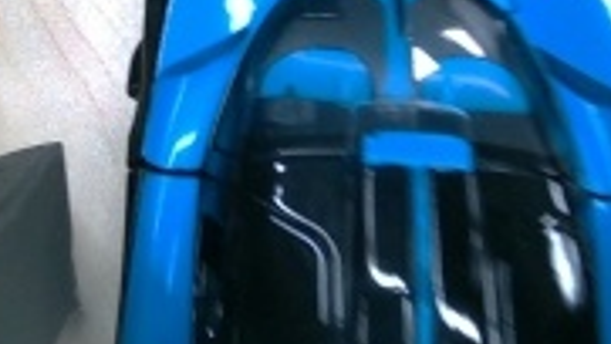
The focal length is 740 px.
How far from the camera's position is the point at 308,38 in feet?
0.26

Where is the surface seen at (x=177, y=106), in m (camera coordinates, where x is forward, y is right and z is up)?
(0.076, -0.013, 0.007)

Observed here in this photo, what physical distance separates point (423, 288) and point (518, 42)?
0.093 ft

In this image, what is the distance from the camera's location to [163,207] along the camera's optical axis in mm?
74

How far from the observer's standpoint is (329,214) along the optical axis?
74 mm

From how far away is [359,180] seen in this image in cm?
7.4

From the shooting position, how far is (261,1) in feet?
0.26

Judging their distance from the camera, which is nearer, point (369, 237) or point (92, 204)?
point (369, 237)

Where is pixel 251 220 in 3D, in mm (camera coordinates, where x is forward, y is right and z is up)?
(75, -5, -5)

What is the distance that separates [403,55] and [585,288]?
0.03m

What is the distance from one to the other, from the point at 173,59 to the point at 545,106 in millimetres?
40

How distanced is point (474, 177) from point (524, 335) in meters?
0.02

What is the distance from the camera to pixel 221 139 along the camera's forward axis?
76 mm

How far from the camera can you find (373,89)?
77 millimetres

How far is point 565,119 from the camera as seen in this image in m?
0.08

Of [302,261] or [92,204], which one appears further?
[92,204]

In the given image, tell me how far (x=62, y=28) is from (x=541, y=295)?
8.5 cm

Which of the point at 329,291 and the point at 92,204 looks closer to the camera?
the point at 329,291

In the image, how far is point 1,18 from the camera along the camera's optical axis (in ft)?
0.39

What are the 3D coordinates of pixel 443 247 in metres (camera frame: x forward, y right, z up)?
(0.073, 0.014, -0.007)

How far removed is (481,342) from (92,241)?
6.1 cm
